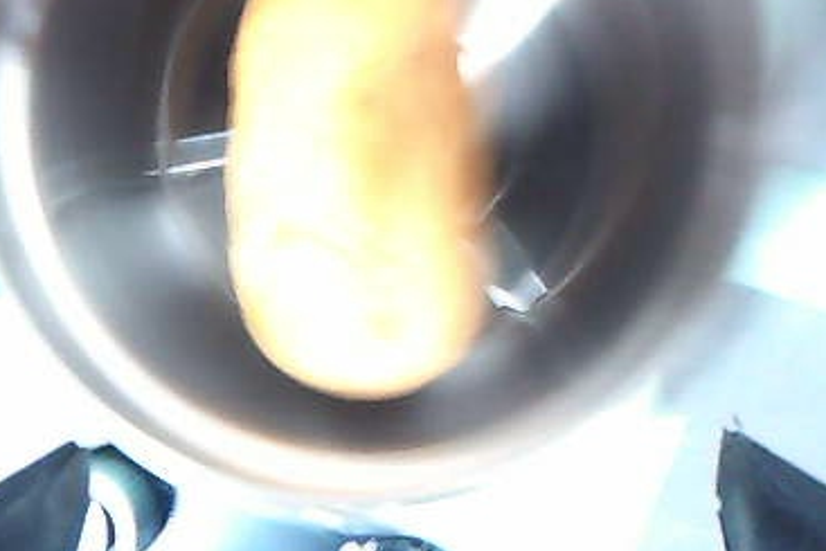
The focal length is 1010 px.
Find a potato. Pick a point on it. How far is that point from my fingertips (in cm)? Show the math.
Where the fingertips would meet: pixel (411, 472), depth ≈ 12.3 cm
Potato: pixel (352, 178), depth ≈ 18.7 cm
Ahead = object depth - fingertip depth = 18.7 - 12.3 = 6.4 cm
Right of the fingertips ≈ -1.0 cm
Down from the fingertips ≈ -3.9 cm
Total distance = sqrt(ahead^2 + right^2 + down^2) = sqrt(6.4^2 + (-1.0)^2 + (-3.9)^2) = 7.6 cm
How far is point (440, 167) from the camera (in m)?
0.195
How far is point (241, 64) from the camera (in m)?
0.206
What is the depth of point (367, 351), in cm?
19.3
